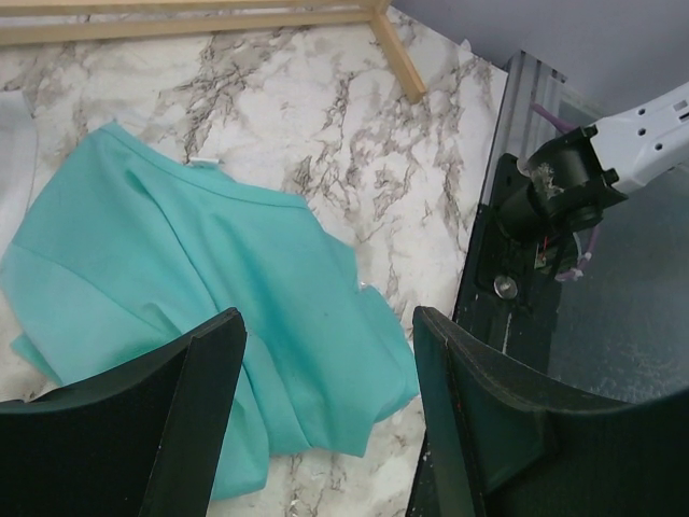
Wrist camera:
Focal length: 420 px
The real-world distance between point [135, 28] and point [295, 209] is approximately 0.26 meters.
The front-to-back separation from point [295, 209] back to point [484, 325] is 0.09 meters.
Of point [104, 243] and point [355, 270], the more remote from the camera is point [355, 270].
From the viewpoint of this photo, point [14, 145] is 0.37 meters away.
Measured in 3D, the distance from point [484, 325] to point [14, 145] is 0.48 meters.
